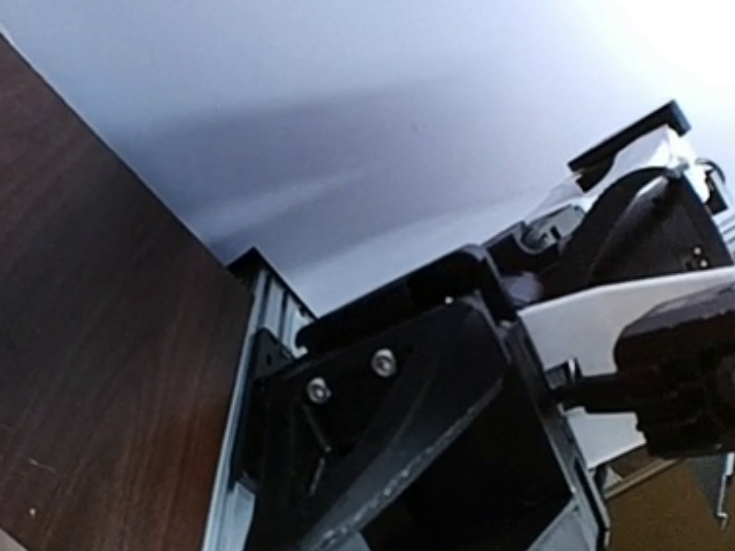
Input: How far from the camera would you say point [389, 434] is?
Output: about 132 mm
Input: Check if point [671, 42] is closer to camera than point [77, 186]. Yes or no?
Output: no
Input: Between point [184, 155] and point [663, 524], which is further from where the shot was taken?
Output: point [663, 524]
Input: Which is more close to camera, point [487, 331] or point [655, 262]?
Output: point [487, 331]
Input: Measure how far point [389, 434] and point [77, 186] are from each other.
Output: about 470 mm
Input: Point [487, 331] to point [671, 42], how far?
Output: about 626 mm
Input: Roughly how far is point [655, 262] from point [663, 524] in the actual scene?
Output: about 2899 mm
